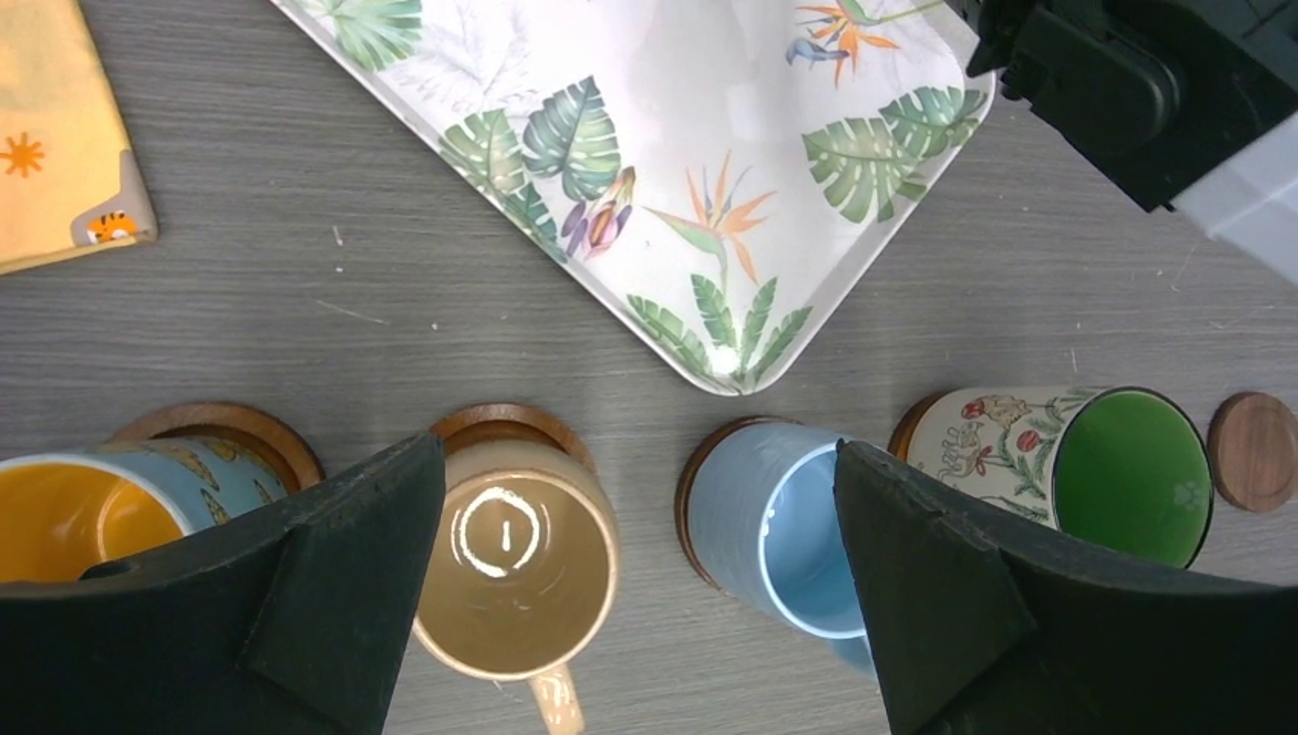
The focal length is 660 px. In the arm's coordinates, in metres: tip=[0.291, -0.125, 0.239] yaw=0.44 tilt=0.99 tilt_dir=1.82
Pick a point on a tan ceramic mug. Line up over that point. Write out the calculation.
Tan ceramic mug: at (521, 582)
Going straight down, the gripper lands at: (549, 442)
Error right in the image ≈ -0.009 m
Error up in the image ≈ -0.069 m
Image right, in the arm's axes = (cos(yaw), sin(yaw)) = (cos(0.44), sin(0.44)) = (0.905, 0.426)
Image up, in the arm's axes = (-sin(yaw), cos(yaw)) = (-0.426, 0.905)
Move = error right × image right + error up × image up = -0.009 × (0.905, 0.426) + (-0.069) × (-0.426, 0.905) = (0.021, -0.066) m
Goal = tip + move = (0.291, -0.125) + (0.021, -0.066) = (0.312, -0.191) m
Length of the move = √(0.021² + (-0.066)²) = 0.069 m
Lined up already (within 0.02 m)? 0.069 ≥ 0.02, so no
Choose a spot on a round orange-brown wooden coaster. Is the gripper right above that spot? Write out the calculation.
Round orange-brown wooden coaster: at (231, 421)
Going straight down, the gripper lands at: (549, 442)
Error right in the image ≈ -0.146 m
Error up in the image ≈ 0.009 m
Image right, in the arm's axes = (cos(yaw), sin(yaw)) = (cos(0.44), sin(0.44)) = (0.905, 0.426)
Image up, in the arm's axes = (-sin(yaw), cos(yaw)) = (-0.426, 0.905)
Move = error right × image right + error up × image up = -0.146 × (0.905, 0.426) + 0.009 × (-0.426, 0.905) = (-0.136, -0.054) m
Goal = tip + move = (0.291, -0.125) + (-0.136, -0.054) = (0.155, -0.179) m
Length of the move = √((-0.136)² + (-0.054)²) = 0.146 m
Lined up (within 0.02 m)? 0.146 ≥ 0.02, so no
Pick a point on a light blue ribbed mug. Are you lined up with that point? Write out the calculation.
Light blue ribbed mug: at (759, 535)
Going straight down, the gripper lands at: (549, 442)
Error right in the image ≈ 0.089 m
Error up in the image ≈ -0.041 m
Image right, in the arm's axes = (cos(yaw), sin(yaw)) = (cos(0.44), sin(0.44)) = (0.905, 0.426)
Image up, in the arm's axes = (-sin(yaw), cos(yaw)) = (-0.426, 0.905)
Move = error right × image right + error up × image up = 0.089 × (0.905, 0.426) + (-0.041) × (-0.426, 0.905) = (0.098, 0.001) m
Goal = tip + move = (0.291, -0.125) + (0.098, 0.001) = (0.389, -0.124) m
Length of the move = √(0.098² + 0.001²) = 0.098 m
Lined up (within 0.02 m)? 0.098 ≥ 0.02, so no
